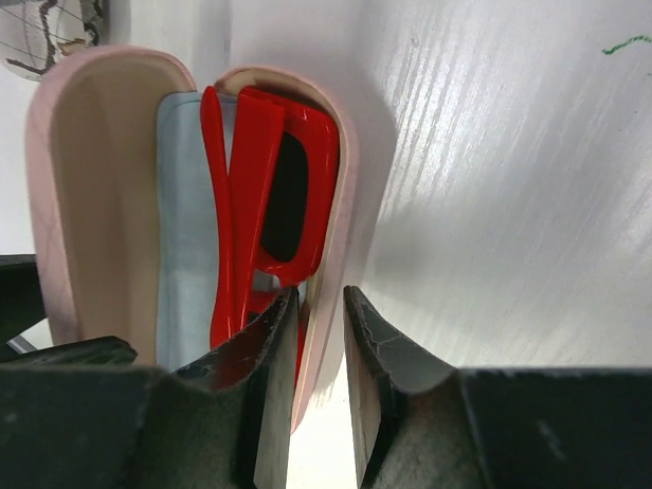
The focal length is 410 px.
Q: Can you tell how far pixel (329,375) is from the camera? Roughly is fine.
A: Maybe 18 cm.
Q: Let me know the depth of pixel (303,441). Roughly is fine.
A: 21 cm.
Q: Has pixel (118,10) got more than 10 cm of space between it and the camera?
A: Yes
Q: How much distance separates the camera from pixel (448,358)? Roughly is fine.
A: It's roughly 15 cm from the lens.
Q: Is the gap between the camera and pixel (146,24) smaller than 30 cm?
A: Yes
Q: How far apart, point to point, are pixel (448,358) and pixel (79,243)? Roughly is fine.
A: Roughly 13 cm in a straight line.
